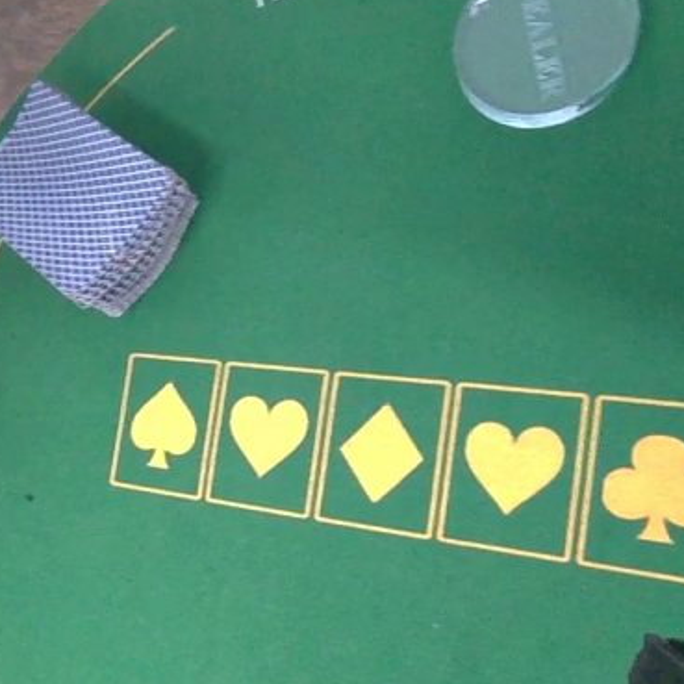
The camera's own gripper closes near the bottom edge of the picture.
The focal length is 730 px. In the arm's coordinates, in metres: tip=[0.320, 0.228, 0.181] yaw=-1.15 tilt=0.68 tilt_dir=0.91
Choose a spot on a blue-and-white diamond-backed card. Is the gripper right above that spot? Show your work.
Blue-and-white diamond-backed card: at (95, 215)
Spot straight below the gripper: (463, 591)
Offset right in the image ≈ -0.131 m
Offset up in the image ≈ 0.142 m
Image right, in the arm's axes = (cos(yaw), sin(yaw)) = (cos(-1.15), sin(-1.15)) = (0.408, -0.913)
Image up, in the arm's axes = (-sin(yaw), cos(yaw)) = (0.913, 0.408)
Move = offset right * image right + offset up * image up = -0.131 * (0.408, -0.913) + 0.142 * (0.913, 0.408) = (0.076, 0.178) m
New position = tip + move = (0.320, 0.228) + (0.076, 0.178) = (0.396, 0.406) m
Length of the move = sqrt(0.076^2 + 0.178^2) = 0.194 m
Lined up (within 0.02 m)? 0.194 >= 0.02, so no
